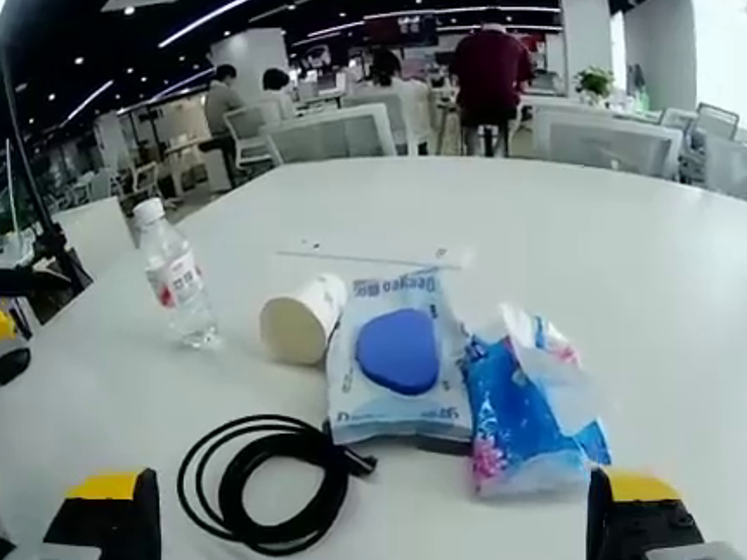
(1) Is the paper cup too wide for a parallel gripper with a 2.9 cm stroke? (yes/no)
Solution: Yes.
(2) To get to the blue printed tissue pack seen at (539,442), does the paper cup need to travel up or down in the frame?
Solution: Down.
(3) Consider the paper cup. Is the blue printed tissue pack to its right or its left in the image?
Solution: Right.
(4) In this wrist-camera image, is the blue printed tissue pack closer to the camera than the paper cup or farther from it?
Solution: Closer.
